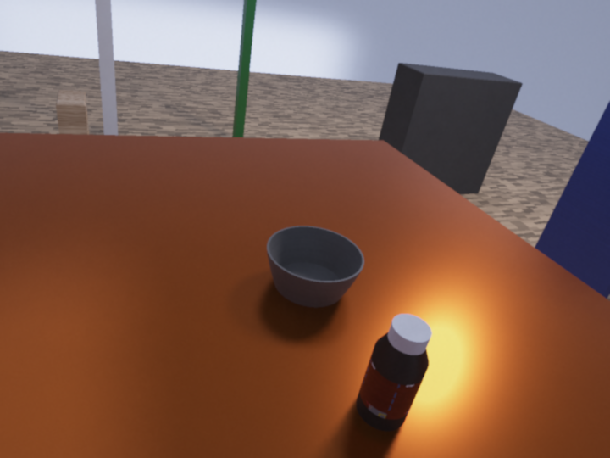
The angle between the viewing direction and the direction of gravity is 60°.
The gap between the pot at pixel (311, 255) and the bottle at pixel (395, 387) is 9.5 centimeters.
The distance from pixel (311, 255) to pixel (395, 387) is 23.3 centimeters.
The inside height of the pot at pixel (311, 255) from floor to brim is 4.3 centimeters.
